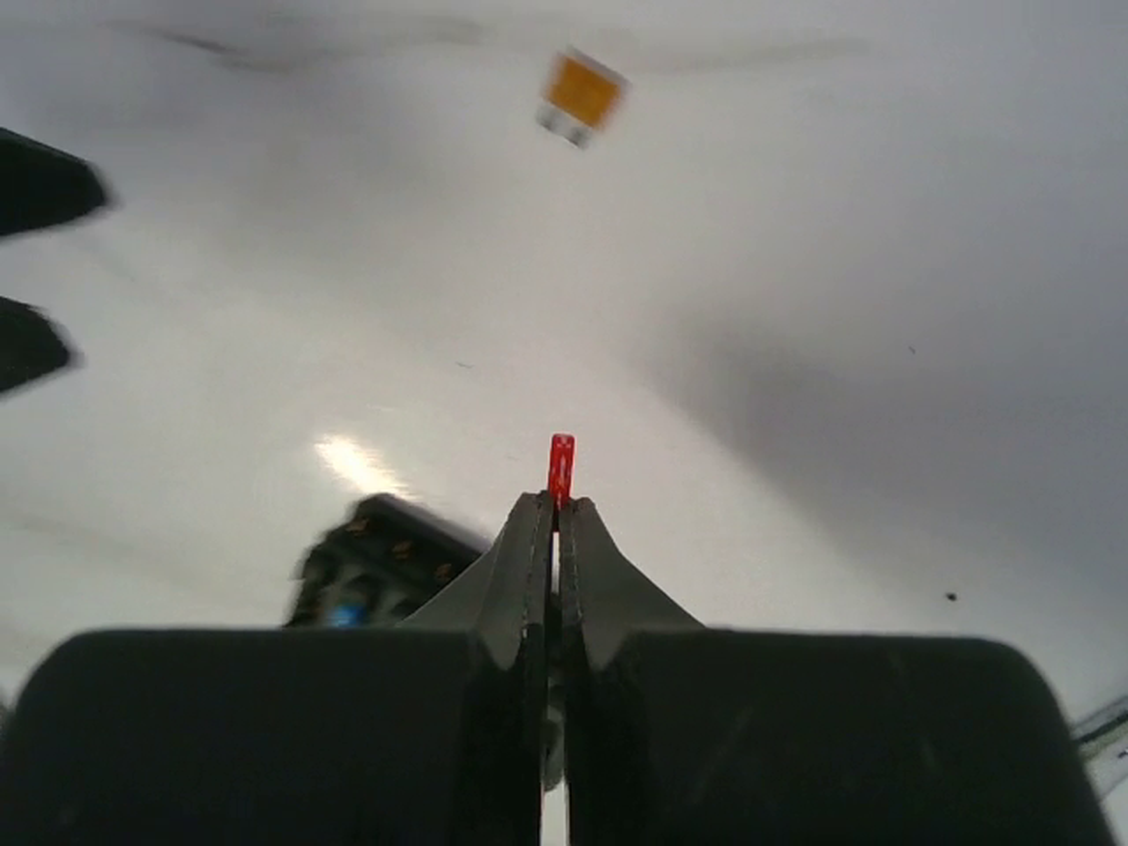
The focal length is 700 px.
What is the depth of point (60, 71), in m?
0.244
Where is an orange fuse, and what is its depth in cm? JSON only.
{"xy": [586, 89], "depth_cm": 18.9}
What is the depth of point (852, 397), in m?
0.177
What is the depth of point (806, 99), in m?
0.173
